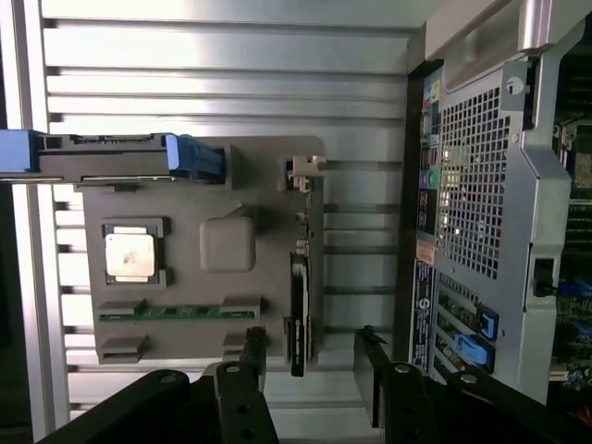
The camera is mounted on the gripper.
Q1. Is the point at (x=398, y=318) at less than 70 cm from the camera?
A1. yes

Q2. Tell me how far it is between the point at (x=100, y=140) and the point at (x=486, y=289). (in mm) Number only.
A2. 230

